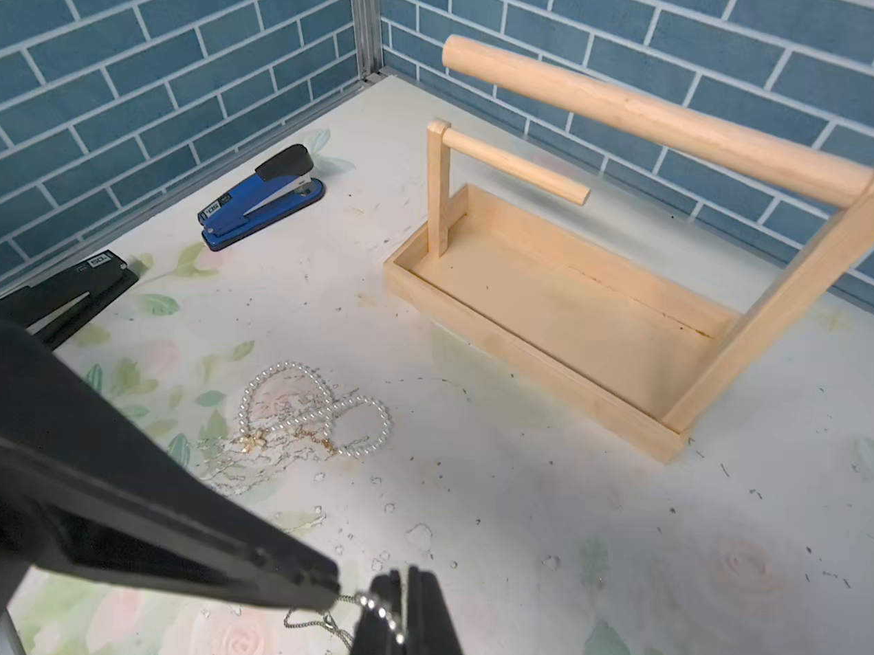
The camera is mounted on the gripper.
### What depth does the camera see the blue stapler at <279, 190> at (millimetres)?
556 millimetres

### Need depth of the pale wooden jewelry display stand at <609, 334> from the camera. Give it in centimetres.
46.5 centimetres

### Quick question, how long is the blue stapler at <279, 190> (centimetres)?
14.5 centimetres

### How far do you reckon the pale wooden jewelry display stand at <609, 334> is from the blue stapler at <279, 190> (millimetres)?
398 millimetres

